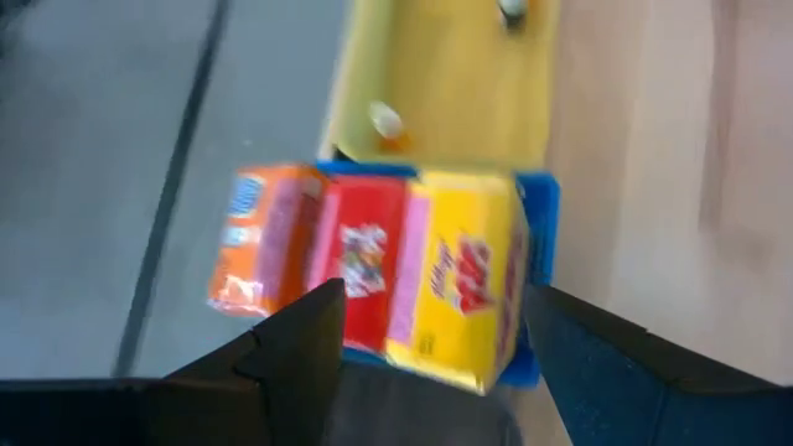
Operator: Give the horizontal offset in the image from the fingertips to the blue basket near (538, 183). I need it in mm. Roughly is fine.
Robot: Right: 66 mm.
Operator: Where's the red box near (359, 229) relative to the claw, left or right?
Robot: Left.
Operator: How far from the tips of my gripper is the yellow tray near (434, 61), in mm? Roughly is fine.
Robot: About 258 mm.
Operator: In the wrist cam, what up/down offset separates the end effector's pointing axis from the small yellow cereal box near (455, 307), in mm? Roughly is fine.
Robot: Down: 22 mm.
Operator: Robot, how far forward along the gripper's axis is the blue basket near (538, 183) from your fingertips, in mm? Roughly is fine.
Robot: About 121 mm.
Operator: In the approach direction, what's the distance between the fingertips and the red box near (359, 229), in mm? Roughly is fine.
Robot: About 59 mm.
Operator: how far do the fingers have to go forward to get to the small yellow cereal box near (455, 307)
I need it in mm. Roughly is fine.
Robot: About 31 mm.
